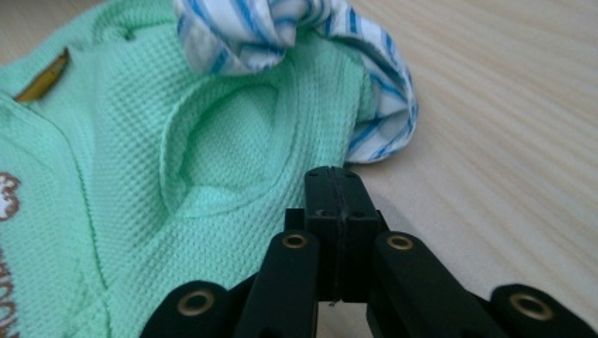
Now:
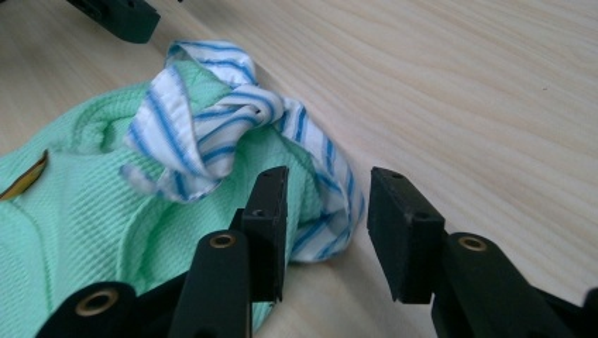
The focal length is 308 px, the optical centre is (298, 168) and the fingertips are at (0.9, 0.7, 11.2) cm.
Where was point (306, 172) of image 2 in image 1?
[362, 67]
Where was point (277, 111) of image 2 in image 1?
[326, 7]
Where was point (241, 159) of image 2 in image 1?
[288, 59]
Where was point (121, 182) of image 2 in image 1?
[164, 66]
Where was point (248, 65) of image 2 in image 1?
out of view
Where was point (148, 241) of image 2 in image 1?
[188, 141]
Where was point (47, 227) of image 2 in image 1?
[73, 129]
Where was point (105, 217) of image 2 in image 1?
[145, 106]
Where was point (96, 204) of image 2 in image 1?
[136, 90]
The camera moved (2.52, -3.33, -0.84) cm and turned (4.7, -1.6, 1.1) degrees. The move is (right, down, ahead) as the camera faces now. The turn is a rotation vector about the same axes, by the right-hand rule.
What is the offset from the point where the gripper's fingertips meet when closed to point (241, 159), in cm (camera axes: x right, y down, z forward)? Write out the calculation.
In image 1: (288, 59)
Lens distortion: small
Corrected for the turn = (288, 59) rotated by (-4.7, 1.6, -1.1) degrees = (295, 87)
Disparity in y = 87 − 159 = -72 px
Pixels from centre = 87 − 168 = -81 px
Depth = (focal length × move down − pixels from centre × move ahead) / disparity = (308 × (-3.33) − (-81) × (-0.84)) / (-72) = (-1025.64 − 68.04) / (-72) = -1093.68 / (-72) = 15.2 cm
Right of the camera = (x − centre x) × depth / focal length = (241 − 298) × 15.2 / 308 = -2.8 cm
Down from the camera = (y − centre y) × depth / focal length = (159 − 168) × 15.2 / 308 = -0.4 cm
From the fingertips = (right, down, depth) − fingertips = (-2.8, -0.4, 15.2) − (0.9, 0.7, 11.2) = (-3.7, -1.1, 4.0) cm
Between the fingers? no
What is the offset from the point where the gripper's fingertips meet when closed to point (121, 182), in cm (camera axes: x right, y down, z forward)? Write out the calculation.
In image 1: (164, 66)
Lens distortion: small
Corrected for the turn = (164, 66) rotated by (-4.7, 1.6, -1.1) degrees = (175, 97)
Disparity in y = 97 − 182 = -85 px
Pixels from centre = 97 − 168 = -71 px
Depth = (focal length × move down − pixels from centre × move ahead) / disparity = (308 × (-3.33) − (-71) × (-0.84)) / (-85) = (-1025.64 − 59.64) / (-85) = -1085.28 / (-85) = 12.8 cm
Right of the camera = (x − centre x) × depth / focal length = (121 − 298) × 12.8 / 308 = -7.4 cm
Down from the camera = (y − centre y) × depth / focal length = (182 − 168) × 12.8 / 308 = 0.6 cm
From the fingertips = (right, down, depth) − fingertips = (-7.4, 0.6, 12.8) − (0.9, 0.7, 11.2) = (-8.3, -0.1, 1.6) cm
Between the fingers? no
